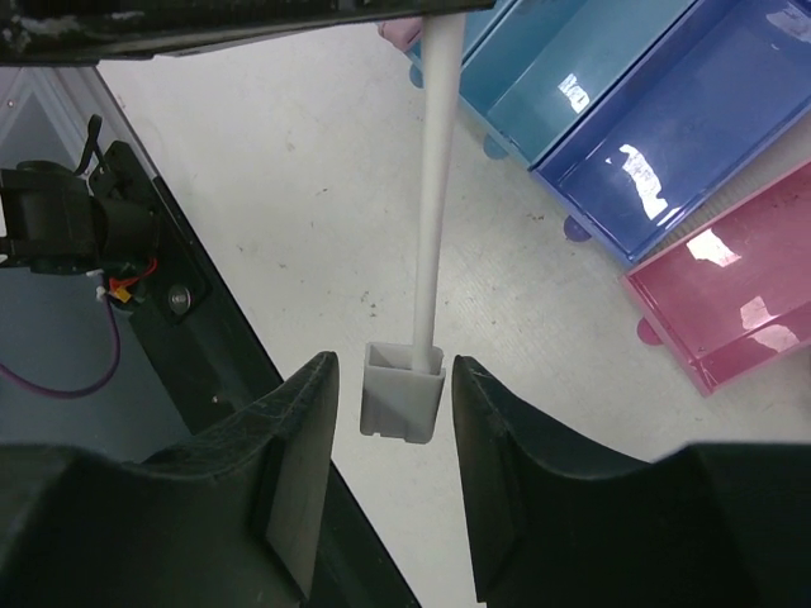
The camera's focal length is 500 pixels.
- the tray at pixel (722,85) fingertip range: 28.4 centimeters
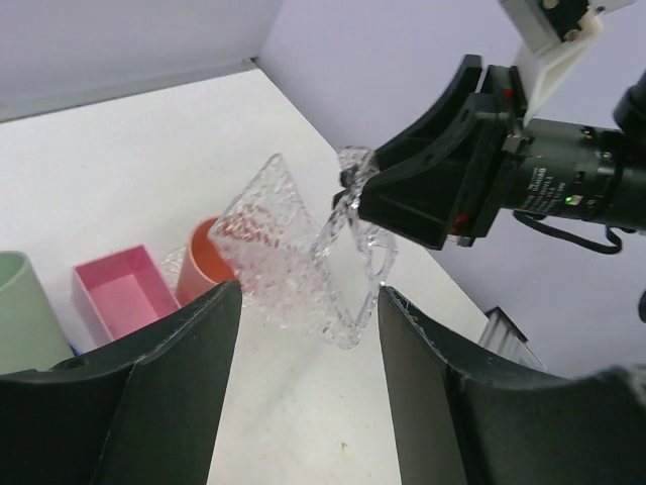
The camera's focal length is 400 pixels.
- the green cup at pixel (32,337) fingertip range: 25.6 centimeters
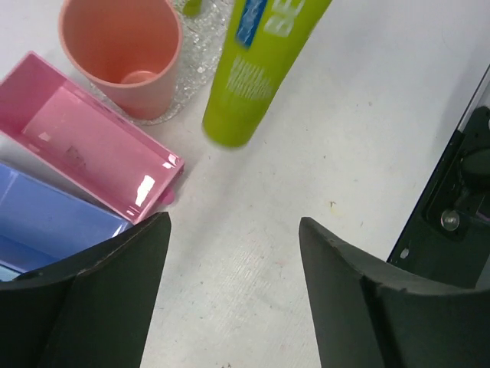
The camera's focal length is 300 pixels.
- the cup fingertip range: 24.1 centimeters
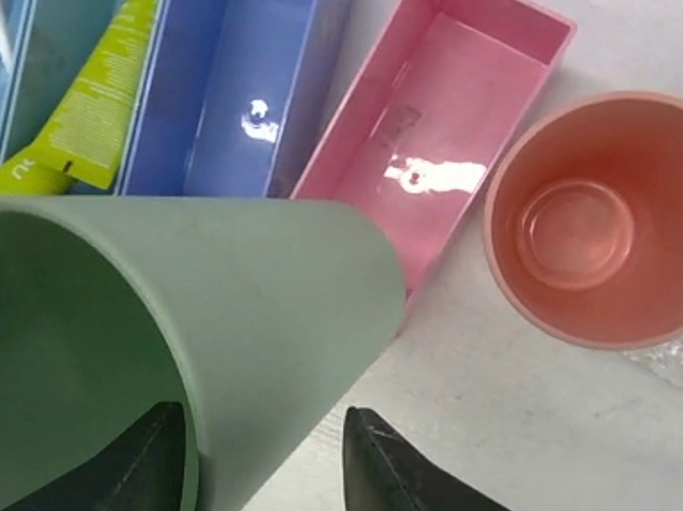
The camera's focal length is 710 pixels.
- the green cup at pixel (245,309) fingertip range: 2.4 centimeters
